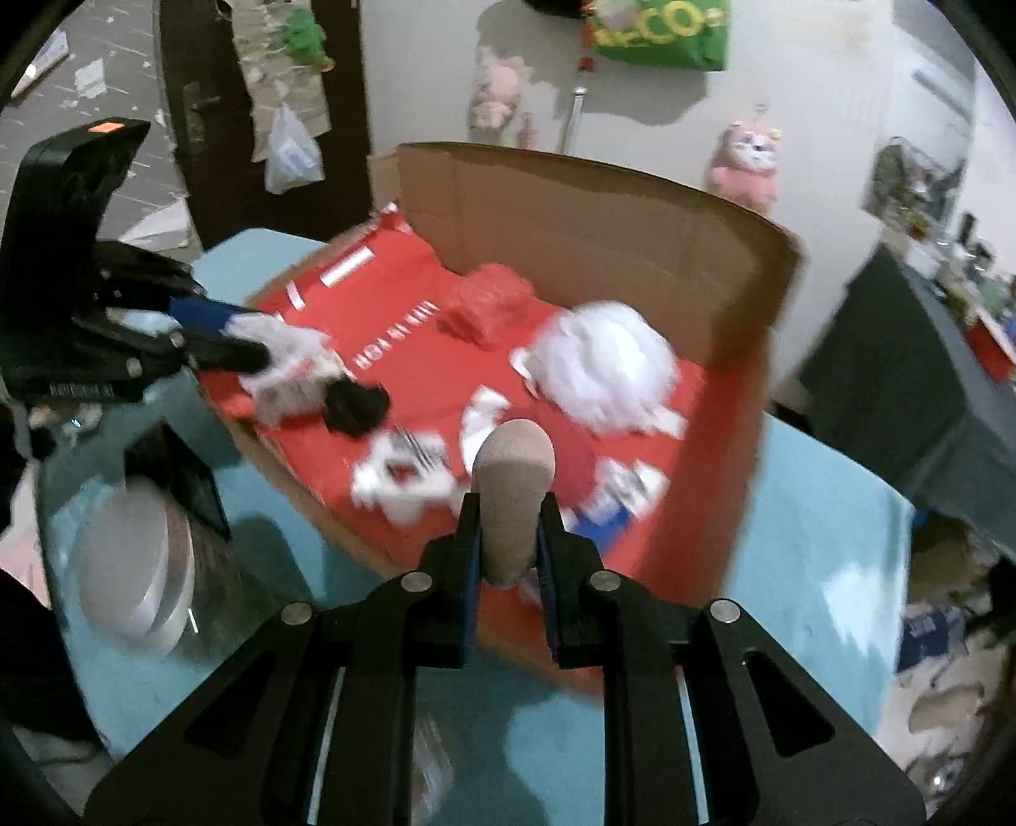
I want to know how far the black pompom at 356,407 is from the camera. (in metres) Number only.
0.232
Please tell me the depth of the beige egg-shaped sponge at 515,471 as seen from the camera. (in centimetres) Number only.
10.9
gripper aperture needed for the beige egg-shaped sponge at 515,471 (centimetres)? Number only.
2.0
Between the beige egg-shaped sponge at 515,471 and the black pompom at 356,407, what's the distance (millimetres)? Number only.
156
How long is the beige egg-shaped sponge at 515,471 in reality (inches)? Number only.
2.0
